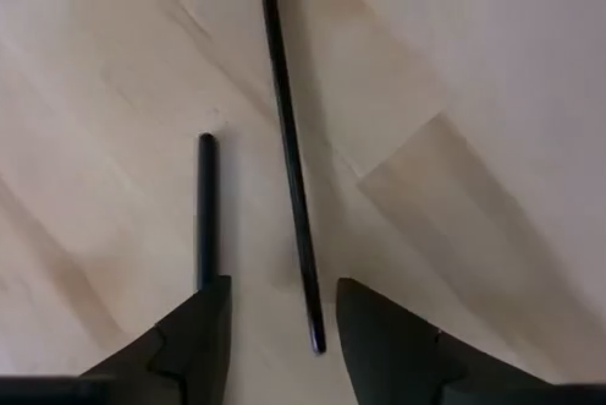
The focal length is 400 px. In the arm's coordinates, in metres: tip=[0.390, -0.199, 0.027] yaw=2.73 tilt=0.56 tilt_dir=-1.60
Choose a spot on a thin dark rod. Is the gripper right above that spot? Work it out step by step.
Thin dark rod: pixel (280, 48)
Where the gripper would land: (294, 292)
Offset right in the picture: about -0.002 m
Offset up in the picture: about 0.072 m
Picture right, in the arm's axes = (cos(yaw), sin(yaw)) = (cos(2.73), sin(2.73)) = (-0.916, 0.400)
Picture up, in the arm's axes = (-sin(yaw), cos(yaw)) = (-0.400, -0.916)
Move = offset right * picture right + offset up * picture up = -0.002 * (-0.916, 0.400) + 0.072 * (-0.400, -0.916) = (-0.027, -0.067) m
Goal = tip + move = (0.390, -0.199) + (-0.027, -0.067) = (0.363, -0.266) m
Length of the move = sqrt((-0.027)^2 + (-0.067)^2) = 0.072 m
Lined up (within 0.02 m)? 0.072 >= 0.02, so no
